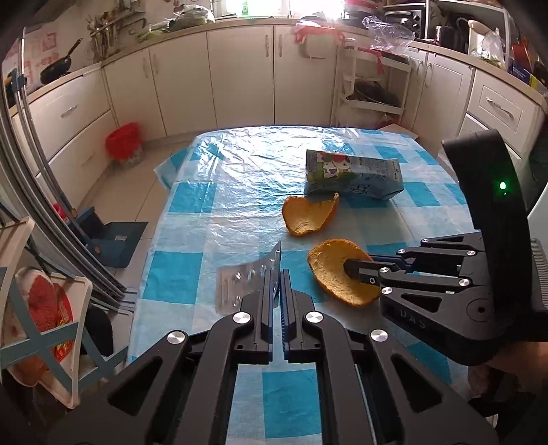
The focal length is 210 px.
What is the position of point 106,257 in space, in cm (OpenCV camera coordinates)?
(-62.9, 13.3, 60.8)

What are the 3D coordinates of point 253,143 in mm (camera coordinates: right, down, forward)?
(-33, -137, 349)

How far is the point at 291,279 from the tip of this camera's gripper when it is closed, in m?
0.06

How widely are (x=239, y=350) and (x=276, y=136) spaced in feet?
1.21

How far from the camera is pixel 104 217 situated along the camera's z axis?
32.72 inches

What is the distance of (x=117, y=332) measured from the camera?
33.4 centimetres

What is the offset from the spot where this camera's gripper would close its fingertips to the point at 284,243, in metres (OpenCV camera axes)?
(0.013, -0.014, 0.081)

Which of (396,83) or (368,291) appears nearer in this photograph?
(368,291)

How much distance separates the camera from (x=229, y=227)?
226 millimetres

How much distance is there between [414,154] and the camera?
1.146 ft

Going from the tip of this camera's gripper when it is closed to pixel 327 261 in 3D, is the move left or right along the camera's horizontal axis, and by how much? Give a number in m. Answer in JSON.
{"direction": "right", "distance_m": 0.049}

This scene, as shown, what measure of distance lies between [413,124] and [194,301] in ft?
4.15

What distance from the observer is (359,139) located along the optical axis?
370mm

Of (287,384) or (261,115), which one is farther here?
(261,115)

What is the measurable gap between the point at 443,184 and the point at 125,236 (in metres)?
1.02

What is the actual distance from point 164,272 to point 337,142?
348 millimetres

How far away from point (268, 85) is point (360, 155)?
1.01 m

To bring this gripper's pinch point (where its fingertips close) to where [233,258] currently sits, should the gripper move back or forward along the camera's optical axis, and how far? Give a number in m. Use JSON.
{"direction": "forward", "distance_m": 0.068}

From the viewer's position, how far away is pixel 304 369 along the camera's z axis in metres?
0.13

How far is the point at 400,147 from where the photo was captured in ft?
1.20

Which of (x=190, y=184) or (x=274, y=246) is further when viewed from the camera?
(x=190, y=184)

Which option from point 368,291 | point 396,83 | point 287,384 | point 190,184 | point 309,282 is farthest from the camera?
point 396,83

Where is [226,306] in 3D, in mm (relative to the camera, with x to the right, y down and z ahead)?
(-38, 71, 164)

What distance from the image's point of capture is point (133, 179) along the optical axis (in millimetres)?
1034

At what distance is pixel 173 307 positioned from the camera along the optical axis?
16.0 cm

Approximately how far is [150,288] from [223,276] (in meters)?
0.07

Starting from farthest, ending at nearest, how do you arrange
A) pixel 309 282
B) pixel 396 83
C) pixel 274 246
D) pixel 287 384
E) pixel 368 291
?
pixel 396 83
pixel 274 246
pixel 309 282
pixel 368 291
pixel 287 384
